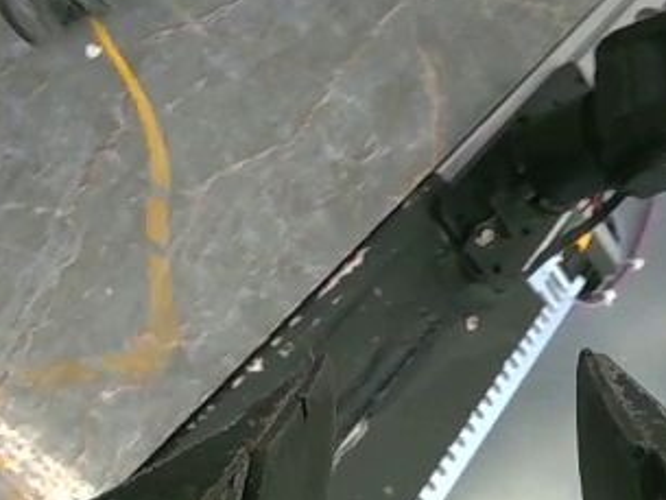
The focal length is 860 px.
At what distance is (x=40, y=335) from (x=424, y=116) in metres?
0.258

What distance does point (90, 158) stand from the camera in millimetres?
391

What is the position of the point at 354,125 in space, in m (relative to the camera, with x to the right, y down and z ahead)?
(0.013, -0.069, 0.482)

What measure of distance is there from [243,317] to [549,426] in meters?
0.212

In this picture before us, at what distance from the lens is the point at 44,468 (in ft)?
1.145

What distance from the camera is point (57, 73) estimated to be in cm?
39.3

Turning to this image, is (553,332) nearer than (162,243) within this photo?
No

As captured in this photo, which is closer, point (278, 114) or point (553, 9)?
point (278, 114)

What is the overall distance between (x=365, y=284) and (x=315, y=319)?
39mm

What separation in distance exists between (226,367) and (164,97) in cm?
13.0

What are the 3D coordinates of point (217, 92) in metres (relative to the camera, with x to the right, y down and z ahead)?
(-0.055, -0.077, 0.437)

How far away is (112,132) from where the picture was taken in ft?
1.311

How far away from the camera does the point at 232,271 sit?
0.417 m

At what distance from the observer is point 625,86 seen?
0.447m

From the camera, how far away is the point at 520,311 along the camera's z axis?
519 mm

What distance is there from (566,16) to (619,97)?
0.675ft

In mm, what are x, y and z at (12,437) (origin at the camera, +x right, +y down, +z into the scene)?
(-121, 72, 345)

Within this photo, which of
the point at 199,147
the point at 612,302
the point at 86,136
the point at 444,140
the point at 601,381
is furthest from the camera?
the point at 612,302

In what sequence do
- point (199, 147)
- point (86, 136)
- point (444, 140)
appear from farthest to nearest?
point (444, 140), point (199, 147), point (86, 136)

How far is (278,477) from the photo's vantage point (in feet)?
0.343

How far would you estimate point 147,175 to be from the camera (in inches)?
15.91

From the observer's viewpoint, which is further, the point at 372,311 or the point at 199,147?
the point at 372,311

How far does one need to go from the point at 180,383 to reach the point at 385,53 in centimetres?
23.4
